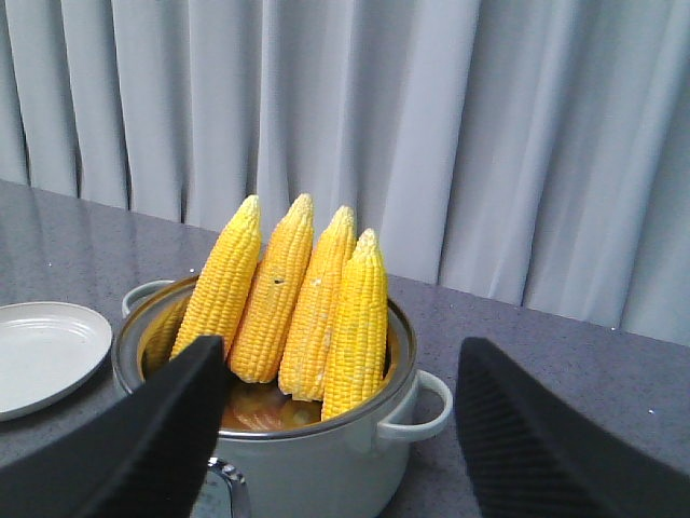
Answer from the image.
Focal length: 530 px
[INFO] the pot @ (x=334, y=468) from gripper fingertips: 25.4 cm
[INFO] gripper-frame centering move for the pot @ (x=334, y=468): left: 0.5 cm and down: 19.0 cm
